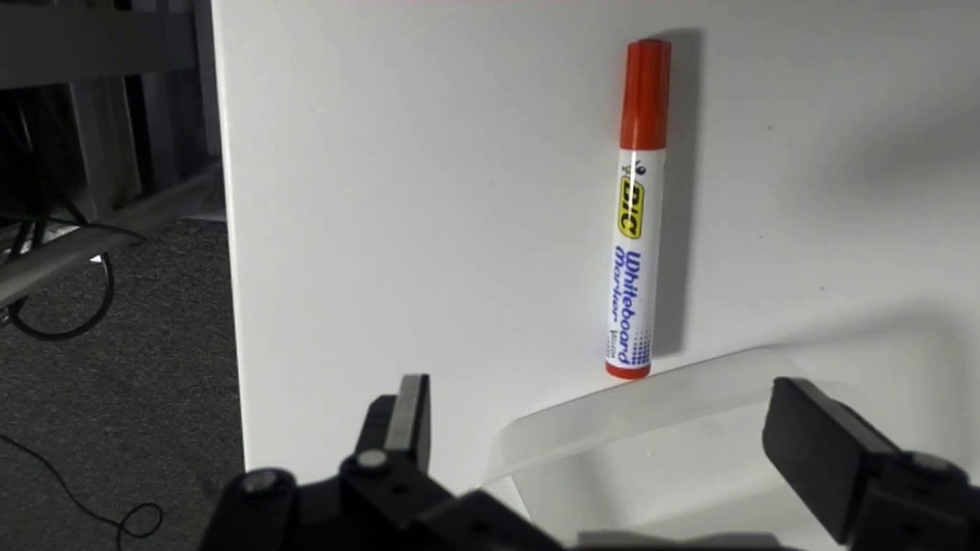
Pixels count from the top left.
To grasp the marker seen at (639, 209), the gripper must open about 0.017m.
In the real world, the longest dimension of the marker seen at (639, 209) is about 0.134m.
